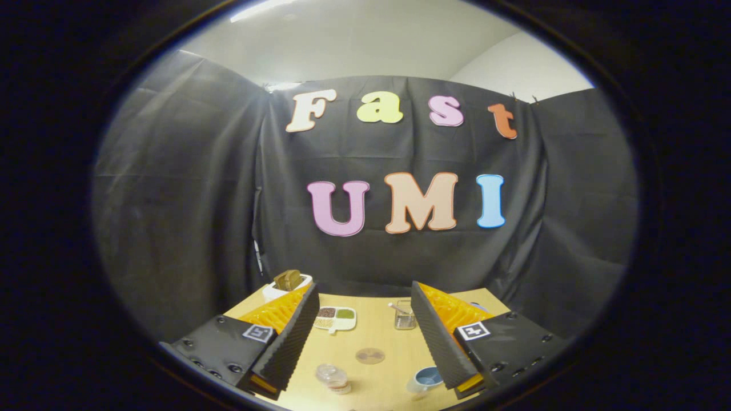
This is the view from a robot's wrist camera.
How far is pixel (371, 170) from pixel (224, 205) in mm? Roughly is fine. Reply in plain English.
696 mm or so.
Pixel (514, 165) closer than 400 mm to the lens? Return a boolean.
false
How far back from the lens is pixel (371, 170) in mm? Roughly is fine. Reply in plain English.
Around 770 mm.
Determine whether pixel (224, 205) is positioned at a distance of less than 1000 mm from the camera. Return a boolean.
true
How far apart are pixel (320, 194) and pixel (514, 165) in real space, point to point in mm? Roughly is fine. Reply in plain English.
That's roughly 991 mm.
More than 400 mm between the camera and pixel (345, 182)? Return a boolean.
true
